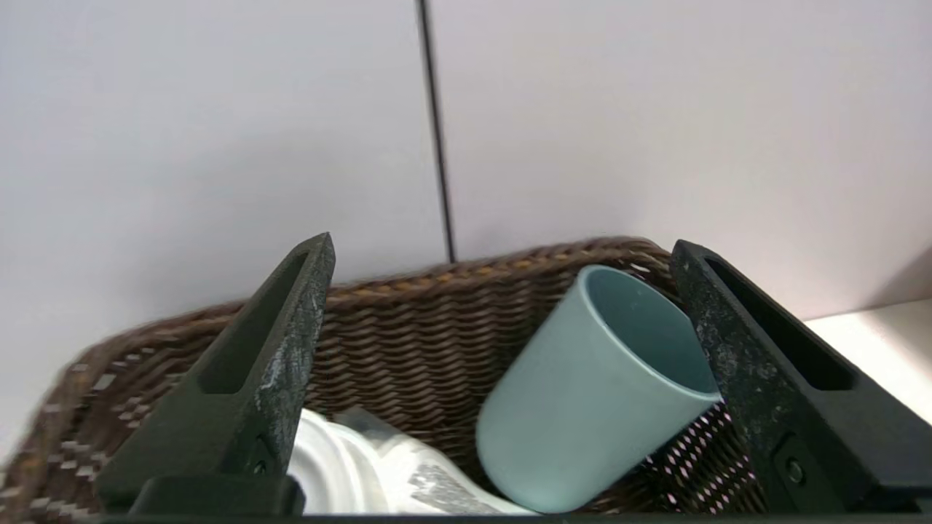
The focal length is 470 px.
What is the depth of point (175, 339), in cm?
21.8
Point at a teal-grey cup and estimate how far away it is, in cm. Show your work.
Position in the image: (606, 386)
Endpoints: (523, 350), (656, 448)
Size in pixels = √((656 - 523)² + (448 - 350)²) = 165 px
Real size ≈ 6.7 cm
Distance from the camera = focal length · real size / size in pixels = 470 · 6.7 / 165 = 19.1 cm
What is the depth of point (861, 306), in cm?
34.2
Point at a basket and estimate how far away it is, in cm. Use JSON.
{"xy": [425, 335], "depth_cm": 24.9}
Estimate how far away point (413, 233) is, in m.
0.228
